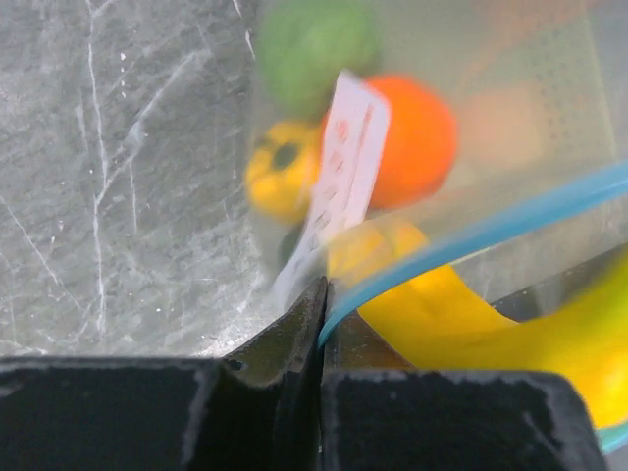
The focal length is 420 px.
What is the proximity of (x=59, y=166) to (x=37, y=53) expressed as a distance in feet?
0.283

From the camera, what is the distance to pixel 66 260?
0.356m

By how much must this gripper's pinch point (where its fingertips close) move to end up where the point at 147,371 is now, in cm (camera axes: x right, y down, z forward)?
(-1.8, -0.8, -11.5)

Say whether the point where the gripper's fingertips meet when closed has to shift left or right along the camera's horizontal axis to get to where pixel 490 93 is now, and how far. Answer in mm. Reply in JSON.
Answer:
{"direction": "right", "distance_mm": 172}

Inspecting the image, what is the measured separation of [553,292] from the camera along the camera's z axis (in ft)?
1.462

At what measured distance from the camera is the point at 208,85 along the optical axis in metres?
0.364

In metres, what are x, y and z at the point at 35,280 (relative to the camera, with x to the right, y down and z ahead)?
(-0.222, 0.036, 0.354)

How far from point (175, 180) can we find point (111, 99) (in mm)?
79

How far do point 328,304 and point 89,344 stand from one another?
323 mm

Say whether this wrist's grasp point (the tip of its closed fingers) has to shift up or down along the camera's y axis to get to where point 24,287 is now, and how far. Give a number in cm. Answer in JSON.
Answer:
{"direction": "down", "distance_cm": 2.3}

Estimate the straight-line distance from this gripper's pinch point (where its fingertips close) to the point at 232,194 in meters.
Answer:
0.244

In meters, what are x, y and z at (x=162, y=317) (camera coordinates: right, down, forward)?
(-0.130, 0.071, 0.374)

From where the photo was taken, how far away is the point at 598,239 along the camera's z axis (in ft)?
1.480

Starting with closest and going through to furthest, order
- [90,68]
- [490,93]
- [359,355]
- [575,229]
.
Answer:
[359,355], [90,68], [490,93], [575,229]

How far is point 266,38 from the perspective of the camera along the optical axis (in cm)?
36.9

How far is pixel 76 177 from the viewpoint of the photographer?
0.352 meters

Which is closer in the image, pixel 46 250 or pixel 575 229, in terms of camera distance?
pixel 46 250

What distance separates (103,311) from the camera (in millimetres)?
365

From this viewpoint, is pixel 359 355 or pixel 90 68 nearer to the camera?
pixel 359 355

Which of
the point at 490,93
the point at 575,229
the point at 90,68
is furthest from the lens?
the point at 575,229

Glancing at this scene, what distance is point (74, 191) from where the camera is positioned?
13.90 inches

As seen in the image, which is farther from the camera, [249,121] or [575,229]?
[575,229]

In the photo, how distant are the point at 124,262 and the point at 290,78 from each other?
0.211 metres

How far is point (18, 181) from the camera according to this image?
34.6cm

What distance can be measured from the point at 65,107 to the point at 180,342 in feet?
0.697

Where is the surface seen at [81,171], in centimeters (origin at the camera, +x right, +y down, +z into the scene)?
(-18.5, -5.1, 35.3)

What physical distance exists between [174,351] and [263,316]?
82 mm
